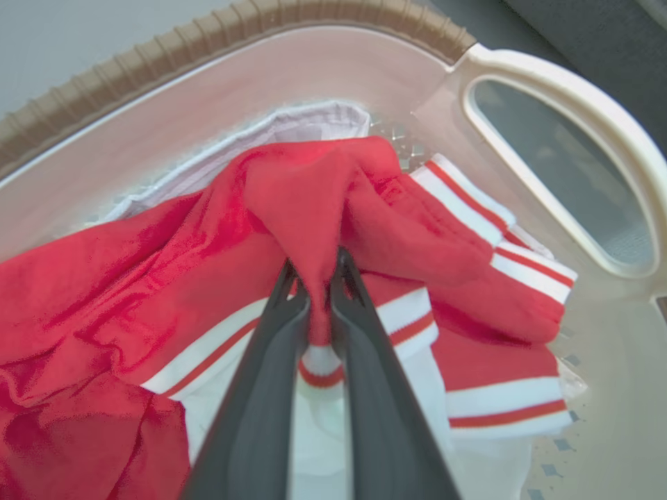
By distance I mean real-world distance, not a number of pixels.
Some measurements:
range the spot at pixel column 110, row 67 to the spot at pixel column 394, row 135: 12.6 centimetres
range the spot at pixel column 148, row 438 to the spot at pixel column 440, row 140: 19.0 centimetres
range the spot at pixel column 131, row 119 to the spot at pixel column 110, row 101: 1.3 centimetres
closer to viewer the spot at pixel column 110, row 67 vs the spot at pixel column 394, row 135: the spot at pixel column 110, row 67
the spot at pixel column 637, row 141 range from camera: 10.8 centimetres
